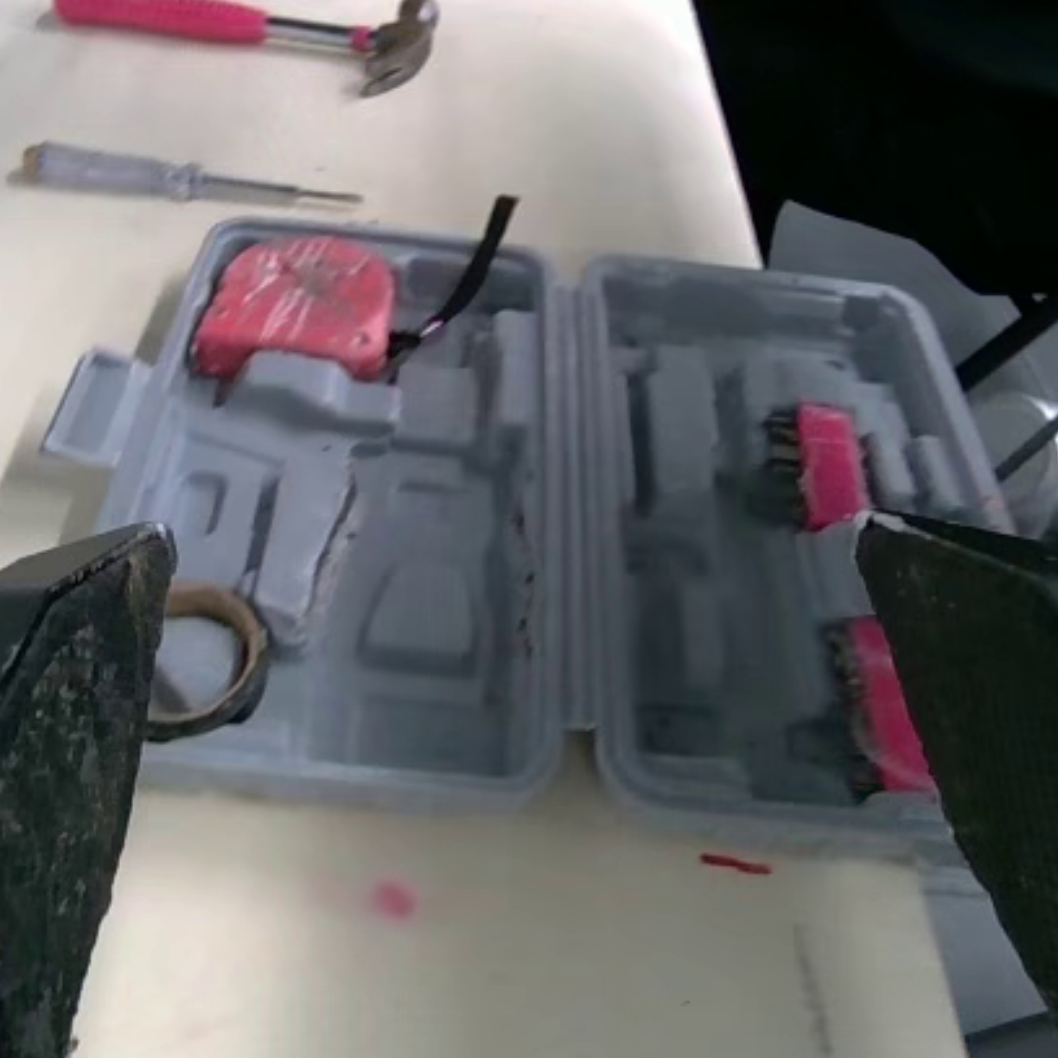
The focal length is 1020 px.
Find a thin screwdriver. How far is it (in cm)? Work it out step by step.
Position in the image: (53, 164)
Edges: (23, 160), (360, 203)
Span in pixels = sqrt((360 - 23)^2 + (203 - 160)^2) = 340 px
Real span: about 13.0 cm
Distance from the camera = focal length * real span / span in pixels = 1020 * 13.0 / 340 = 39.0 cm
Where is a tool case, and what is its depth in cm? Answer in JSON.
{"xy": [527, 540], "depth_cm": 27.9}
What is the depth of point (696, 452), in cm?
30.1
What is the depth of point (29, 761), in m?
0.067
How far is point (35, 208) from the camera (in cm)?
37.5
